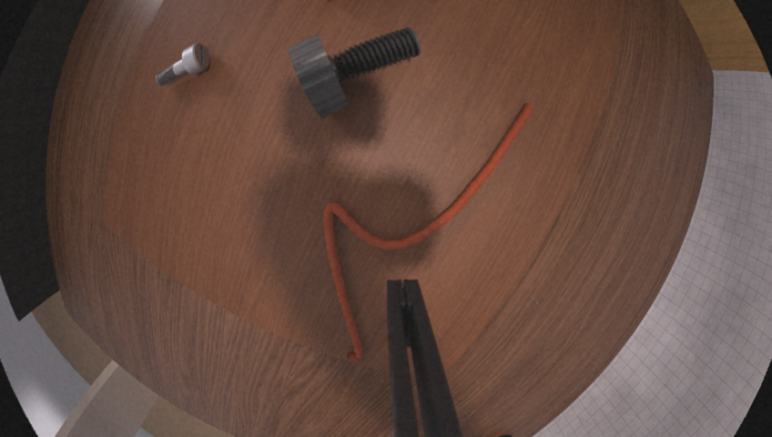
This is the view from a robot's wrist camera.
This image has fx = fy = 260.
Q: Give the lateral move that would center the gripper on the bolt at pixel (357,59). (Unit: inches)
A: Left by 0.9 in
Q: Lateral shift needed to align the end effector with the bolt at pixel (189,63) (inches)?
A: Left by 5.6 in
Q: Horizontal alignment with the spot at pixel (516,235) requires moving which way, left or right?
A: Right
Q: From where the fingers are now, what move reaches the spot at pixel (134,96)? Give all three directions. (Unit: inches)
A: Left by 9.2 in, then up by 5.6 in, then forward by 2.1 in
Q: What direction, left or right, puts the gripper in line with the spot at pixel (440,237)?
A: Right
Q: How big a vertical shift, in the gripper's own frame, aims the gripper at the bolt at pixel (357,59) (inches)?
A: Up by 4.7 in
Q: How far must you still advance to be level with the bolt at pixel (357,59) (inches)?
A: Approximately 1.2 in
